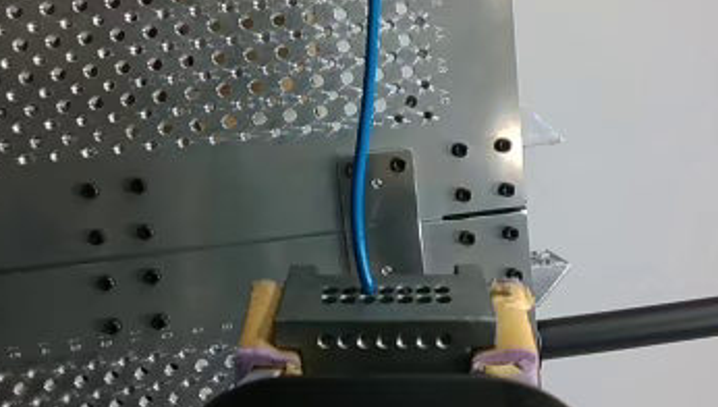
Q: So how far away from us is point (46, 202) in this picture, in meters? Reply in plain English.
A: Point (46, 202) is at a depth of 0.410 m.
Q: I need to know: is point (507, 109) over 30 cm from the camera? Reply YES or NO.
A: YES
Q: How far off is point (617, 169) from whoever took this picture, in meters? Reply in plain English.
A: In camera coordinates, point (617, 169) has a depth of 0.448 m.
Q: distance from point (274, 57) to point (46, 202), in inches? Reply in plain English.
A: In the real scene, point (274, 57) and point (46, 202) are separated by 6.8 in, point to point.
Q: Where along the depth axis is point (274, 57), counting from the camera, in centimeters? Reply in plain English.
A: The camera is separated from point (274, 57) by 40.5 cm.
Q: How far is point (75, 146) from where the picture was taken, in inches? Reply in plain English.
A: In camera coordinates, point (75, 146) has a depth of 16.0 in.
